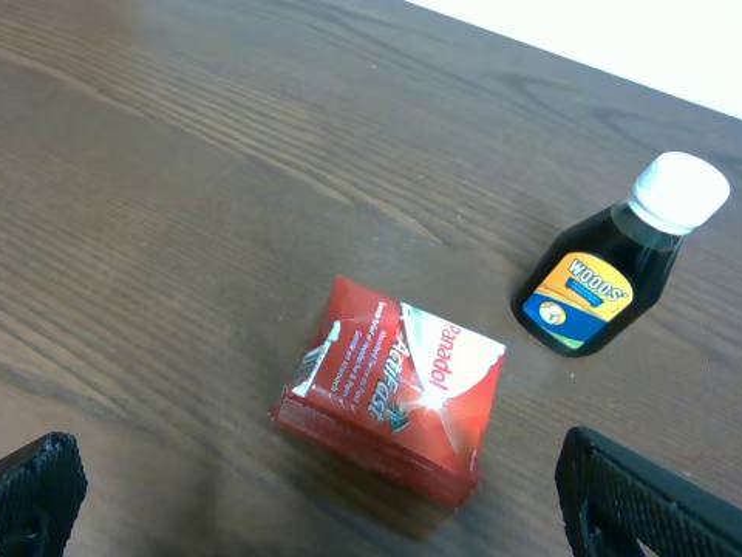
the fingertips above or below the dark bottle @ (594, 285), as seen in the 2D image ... below
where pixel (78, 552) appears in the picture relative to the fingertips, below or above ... below
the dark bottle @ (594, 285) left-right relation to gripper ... right
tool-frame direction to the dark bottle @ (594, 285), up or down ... down
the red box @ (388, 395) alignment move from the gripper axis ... 33 millimetres to the right; 59 millimetres down
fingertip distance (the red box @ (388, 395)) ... 114 millimetres
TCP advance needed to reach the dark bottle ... 139 millimetres
